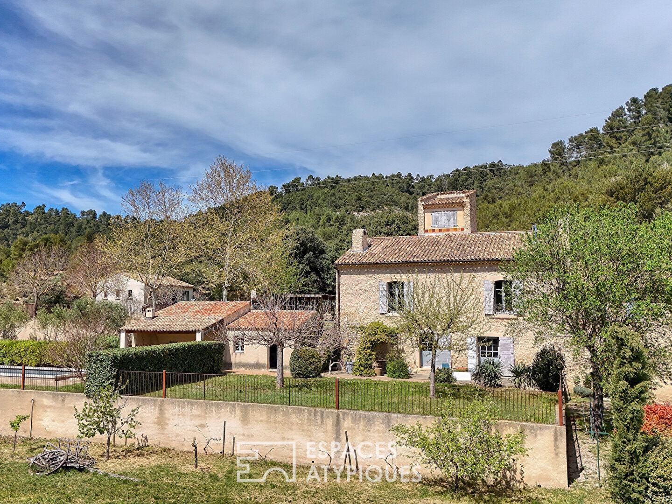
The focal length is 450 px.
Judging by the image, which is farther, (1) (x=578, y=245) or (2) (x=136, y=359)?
(2) (x=136, y=359)

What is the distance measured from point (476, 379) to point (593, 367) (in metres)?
5.90

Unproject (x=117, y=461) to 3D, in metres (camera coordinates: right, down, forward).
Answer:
(-6.26, 6.02, 12.75)

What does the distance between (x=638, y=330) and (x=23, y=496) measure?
1635cm

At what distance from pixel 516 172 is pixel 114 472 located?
212 ft

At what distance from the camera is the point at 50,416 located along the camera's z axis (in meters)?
15.0

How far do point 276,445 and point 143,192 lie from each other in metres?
23.4

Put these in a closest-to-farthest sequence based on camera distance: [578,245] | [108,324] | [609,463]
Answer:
[609,463] → [578,245] → [108,324]

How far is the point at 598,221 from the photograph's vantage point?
44.6 feet

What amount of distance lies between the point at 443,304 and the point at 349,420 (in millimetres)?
6664

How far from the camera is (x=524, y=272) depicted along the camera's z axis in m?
14.6

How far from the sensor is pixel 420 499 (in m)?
10.5

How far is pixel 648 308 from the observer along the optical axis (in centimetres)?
1218

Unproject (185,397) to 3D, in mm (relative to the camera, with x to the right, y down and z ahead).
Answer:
(-4742, 4579, 14032)

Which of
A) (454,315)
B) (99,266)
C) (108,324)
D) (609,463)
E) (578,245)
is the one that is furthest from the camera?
(99,266)

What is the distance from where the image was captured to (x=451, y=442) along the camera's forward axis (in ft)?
34.1

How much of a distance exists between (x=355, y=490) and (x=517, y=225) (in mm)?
33673

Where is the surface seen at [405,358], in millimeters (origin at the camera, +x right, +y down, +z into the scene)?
(3298, 5088, 21410)

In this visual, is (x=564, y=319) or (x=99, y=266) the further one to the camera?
(x=99, y=266)

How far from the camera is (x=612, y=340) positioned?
37.4 ft

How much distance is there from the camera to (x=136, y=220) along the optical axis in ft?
104

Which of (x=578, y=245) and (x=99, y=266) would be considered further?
(x=99, y=266)

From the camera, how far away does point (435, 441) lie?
1057 cm
